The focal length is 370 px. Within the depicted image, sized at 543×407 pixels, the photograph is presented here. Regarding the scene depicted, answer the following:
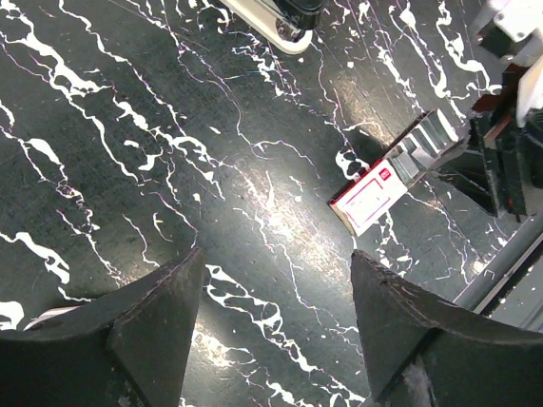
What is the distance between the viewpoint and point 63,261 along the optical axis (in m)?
0.296

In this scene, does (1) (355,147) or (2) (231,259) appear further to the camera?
(1) (355,147)

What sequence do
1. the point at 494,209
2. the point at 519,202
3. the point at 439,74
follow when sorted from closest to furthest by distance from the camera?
the point at 519,202 → the point at 494,209 → the point at 439,74

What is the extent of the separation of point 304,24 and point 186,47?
0.332 feet

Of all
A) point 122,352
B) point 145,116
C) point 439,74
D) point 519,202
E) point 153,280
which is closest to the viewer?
point 122,352

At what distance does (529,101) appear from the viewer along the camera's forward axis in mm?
212

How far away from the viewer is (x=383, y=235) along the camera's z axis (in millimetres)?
362

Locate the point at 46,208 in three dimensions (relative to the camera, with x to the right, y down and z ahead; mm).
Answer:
(-177, 4, 293)

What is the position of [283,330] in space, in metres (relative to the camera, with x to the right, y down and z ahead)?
(0.012, 0.117, 0.340)

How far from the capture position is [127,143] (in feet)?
1.003

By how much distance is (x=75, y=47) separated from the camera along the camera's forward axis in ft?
0.970

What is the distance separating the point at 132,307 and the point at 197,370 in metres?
0.267

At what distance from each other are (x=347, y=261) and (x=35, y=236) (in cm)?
26.6

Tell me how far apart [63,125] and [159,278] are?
24.1cm

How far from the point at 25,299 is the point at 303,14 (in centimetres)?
30.7

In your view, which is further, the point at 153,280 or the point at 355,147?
the point at 355,147

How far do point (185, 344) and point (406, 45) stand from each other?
13.91 inches

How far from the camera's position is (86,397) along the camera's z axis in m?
0.062

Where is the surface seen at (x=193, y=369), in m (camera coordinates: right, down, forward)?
(-0.068, 0.145, 0.321)

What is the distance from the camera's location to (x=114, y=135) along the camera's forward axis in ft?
0.996

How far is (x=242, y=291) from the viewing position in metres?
0.330

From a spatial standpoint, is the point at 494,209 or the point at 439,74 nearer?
the point at 494,209

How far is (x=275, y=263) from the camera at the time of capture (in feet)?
1.104
